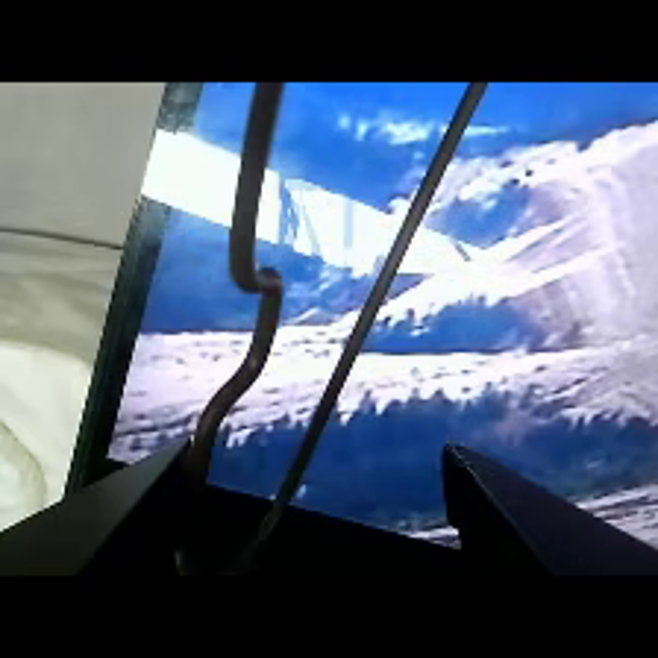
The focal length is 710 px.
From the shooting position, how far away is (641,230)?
204 mm

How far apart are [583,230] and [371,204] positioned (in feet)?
0.20

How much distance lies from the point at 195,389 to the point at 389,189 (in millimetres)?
84

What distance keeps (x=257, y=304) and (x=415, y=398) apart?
5.7cm

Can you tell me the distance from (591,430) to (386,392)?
66mm

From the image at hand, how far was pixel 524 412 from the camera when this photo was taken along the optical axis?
220mm

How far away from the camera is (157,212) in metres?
0.20

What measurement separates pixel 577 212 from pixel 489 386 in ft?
0.19

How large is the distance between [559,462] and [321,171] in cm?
11.8

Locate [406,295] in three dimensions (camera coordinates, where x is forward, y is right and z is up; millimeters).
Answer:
(209, 30, 14)

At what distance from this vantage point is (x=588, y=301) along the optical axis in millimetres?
210

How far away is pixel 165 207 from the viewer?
0.661ft

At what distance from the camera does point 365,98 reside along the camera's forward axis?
19.4cm

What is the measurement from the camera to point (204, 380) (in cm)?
21.7

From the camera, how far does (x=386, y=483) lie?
22.7cm

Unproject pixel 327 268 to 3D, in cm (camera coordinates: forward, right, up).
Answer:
(20.7, 0.6, 2.1)

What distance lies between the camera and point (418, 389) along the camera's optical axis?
0.714ft

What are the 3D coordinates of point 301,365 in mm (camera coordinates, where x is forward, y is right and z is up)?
(216, -2, -7)
